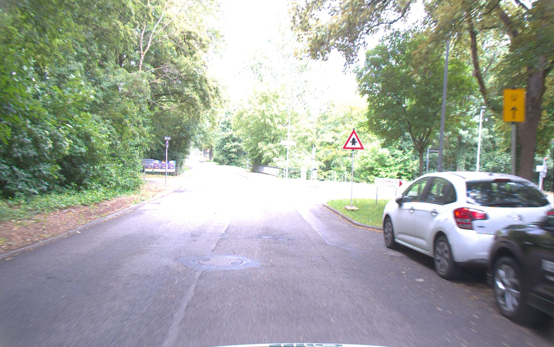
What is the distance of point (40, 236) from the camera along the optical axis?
30.7ft

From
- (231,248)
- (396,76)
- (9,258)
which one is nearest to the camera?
(9,258)

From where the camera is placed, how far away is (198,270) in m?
6.72

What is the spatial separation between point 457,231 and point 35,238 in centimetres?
773

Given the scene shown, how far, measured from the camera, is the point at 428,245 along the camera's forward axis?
743 centimetres

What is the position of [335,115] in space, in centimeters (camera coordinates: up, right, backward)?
(732, 749, -6491)

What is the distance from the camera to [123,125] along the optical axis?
62.8 ft

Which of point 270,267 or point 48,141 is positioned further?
point 48,141

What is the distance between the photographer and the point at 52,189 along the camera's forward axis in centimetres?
1535

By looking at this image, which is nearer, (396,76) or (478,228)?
(478,228)

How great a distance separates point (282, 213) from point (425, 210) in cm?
871

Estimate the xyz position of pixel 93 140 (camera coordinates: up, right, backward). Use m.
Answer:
(0.91, -6.07, -15.00)

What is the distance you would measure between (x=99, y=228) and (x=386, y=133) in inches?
581

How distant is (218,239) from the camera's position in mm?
9654

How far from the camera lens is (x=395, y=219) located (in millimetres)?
8929

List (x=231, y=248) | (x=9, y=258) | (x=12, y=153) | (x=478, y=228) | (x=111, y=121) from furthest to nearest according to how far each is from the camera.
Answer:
(x=111, y=121), (x=12, y=153), (x=231, y=248), (x=9, y=258), (x=478, y=228)

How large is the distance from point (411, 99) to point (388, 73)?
3.42 metres

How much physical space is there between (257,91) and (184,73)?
103ft

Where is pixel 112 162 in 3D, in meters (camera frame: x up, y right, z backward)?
(0.30, -6.76, -18.69)

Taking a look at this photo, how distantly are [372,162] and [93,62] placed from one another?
3120 centimetres

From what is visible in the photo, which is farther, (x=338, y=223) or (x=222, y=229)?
(x=338, y=223)

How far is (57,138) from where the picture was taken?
1339 cm

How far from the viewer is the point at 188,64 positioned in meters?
24.6
